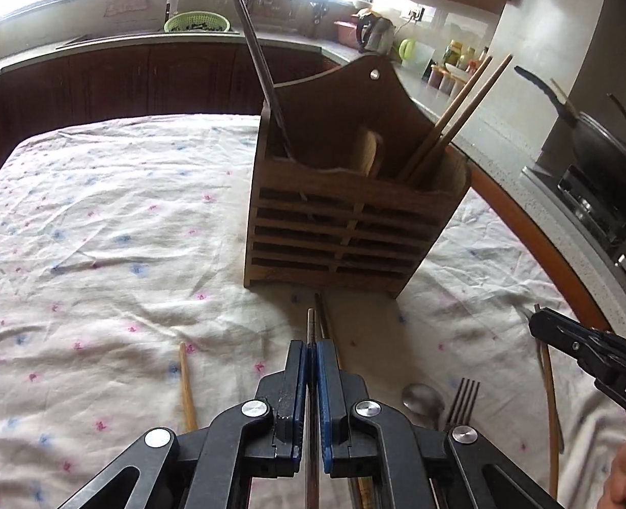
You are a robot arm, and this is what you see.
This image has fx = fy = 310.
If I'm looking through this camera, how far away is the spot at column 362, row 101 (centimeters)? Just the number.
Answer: 21.2
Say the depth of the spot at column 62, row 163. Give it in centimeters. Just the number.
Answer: 30.9
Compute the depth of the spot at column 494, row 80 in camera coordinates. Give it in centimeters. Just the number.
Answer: 19.6
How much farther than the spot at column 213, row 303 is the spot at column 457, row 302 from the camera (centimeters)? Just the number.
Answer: 6.7
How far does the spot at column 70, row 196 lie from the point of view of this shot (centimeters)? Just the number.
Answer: 27.2
